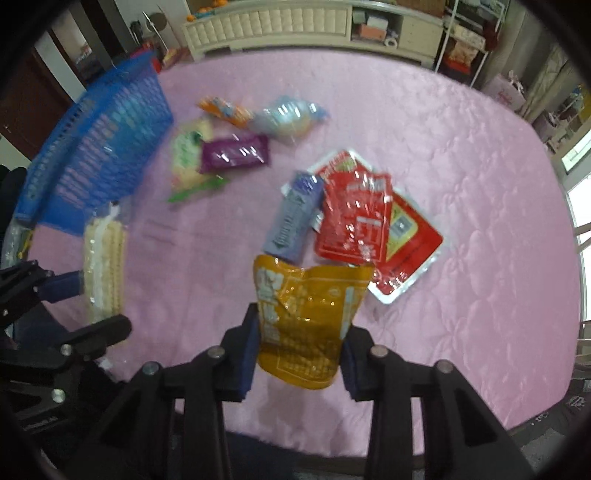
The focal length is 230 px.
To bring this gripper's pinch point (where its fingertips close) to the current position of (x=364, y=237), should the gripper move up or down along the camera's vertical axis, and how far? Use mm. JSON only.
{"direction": "up", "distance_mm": 48}

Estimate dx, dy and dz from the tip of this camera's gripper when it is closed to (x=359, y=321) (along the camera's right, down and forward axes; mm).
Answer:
(52, 23, 51)

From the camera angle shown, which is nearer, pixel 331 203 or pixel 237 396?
pixel 237 396

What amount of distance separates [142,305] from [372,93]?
0.410 meters

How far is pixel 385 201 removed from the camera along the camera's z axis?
0.189 m

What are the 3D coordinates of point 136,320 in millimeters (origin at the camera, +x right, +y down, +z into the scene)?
(-173, 76, 192)

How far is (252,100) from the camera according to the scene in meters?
0.274

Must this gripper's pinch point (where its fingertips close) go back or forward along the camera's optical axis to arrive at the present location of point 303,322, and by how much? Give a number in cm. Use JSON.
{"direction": "back", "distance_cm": 3.7}

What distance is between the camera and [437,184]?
213mm

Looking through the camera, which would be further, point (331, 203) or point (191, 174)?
point (191, 174)

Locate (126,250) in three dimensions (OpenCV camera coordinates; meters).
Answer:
(-0.204, -0.001, 0.217)

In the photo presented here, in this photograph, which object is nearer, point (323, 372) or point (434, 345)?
point (323, 372)

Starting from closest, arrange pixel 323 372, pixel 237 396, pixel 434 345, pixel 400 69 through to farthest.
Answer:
pixel 237 396
pixel 323 372
pixel 434 345
pixel 400 69

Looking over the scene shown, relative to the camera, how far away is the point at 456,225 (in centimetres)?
19.7

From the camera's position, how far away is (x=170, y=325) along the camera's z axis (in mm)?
189

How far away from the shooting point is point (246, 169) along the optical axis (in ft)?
0.764

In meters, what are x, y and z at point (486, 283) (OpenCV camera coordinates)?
(0.202, 0.035, 0.176)

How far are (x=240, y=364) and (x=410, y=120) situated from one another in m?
0.330

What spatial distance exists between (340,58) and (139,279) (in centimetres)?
47.8

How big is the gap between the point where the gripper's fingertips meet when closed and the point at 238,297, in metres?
0.083

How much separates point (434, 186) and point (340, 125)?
0.437ft

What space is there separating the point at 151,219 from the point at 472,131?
1.554 feet

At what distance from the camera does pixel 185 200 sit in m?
0.228

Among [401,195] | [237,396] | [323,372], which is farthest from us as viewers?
[401,195]

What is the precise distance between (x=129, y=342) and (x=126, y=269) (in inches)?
3.36

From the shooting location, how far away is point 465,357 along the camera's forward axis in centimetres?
15.7

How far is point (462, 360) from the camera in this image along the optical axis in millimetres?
157
